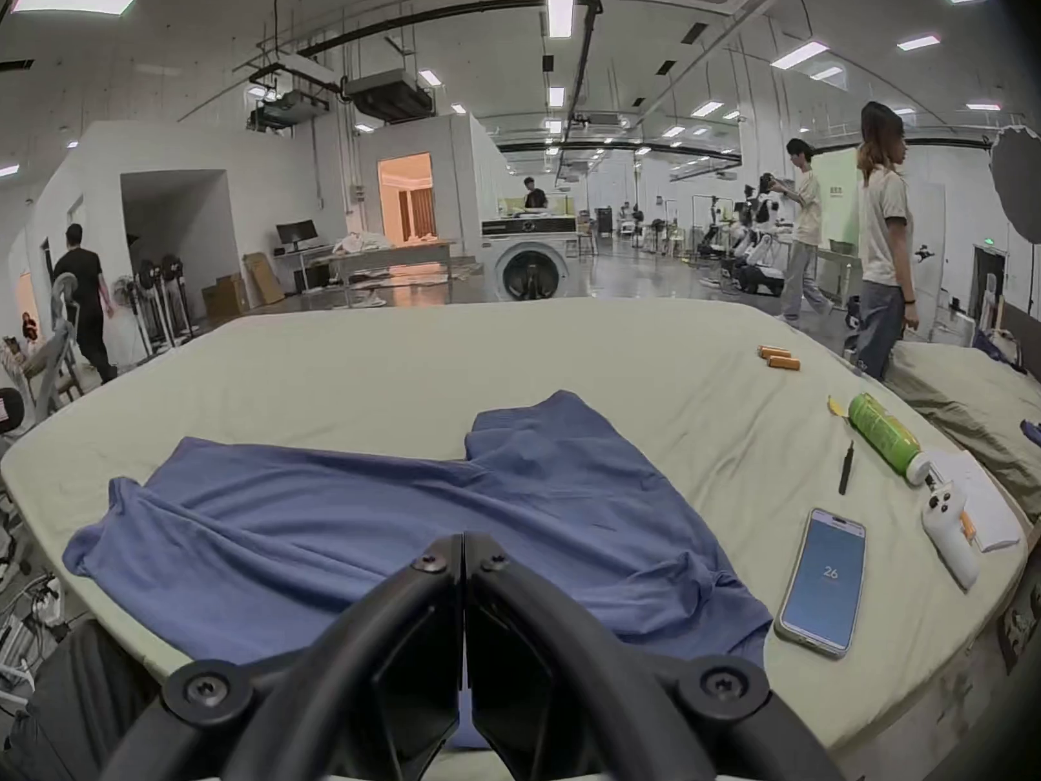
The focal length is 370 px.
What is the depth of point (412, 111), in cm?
564.0
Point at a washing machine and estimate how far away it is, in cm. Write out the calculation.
Location: (530, 261)
Endpoints: (482, 259), (577, 255)
Apparent size = √((577 - 482)² + (259 - 255)²) = 95 px
Physical size ≈ 58.9 cm
Depth = focal length × physical size / apparent size = 370 × 58.9 / 95 = 229.4 cm
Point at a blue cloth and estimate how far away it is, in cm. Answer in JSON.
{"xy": [237, 551], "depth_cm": 28.8}
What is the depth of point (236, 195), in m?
4.609
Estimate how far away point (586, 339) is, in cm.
76.4
